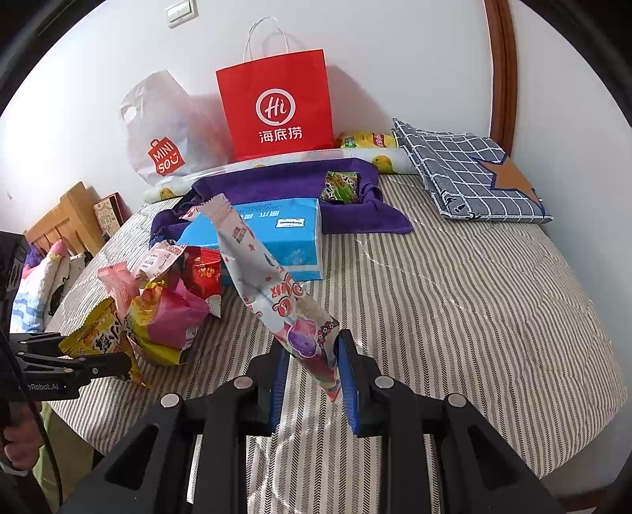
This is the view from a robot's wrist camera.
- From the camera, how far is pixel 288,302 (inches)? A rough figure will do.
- 4 inches.
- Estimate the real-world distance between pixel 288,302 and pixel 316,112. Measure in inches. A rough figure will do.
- 18 inches.
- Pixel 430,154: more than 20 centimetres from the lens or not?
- Yes.
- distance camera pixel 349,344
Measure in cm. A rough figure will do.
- 11 centimetres.
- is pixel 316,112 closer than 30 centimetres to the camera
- No.
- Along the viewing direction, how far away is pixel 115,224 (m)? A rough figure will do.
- 0.70 metres.
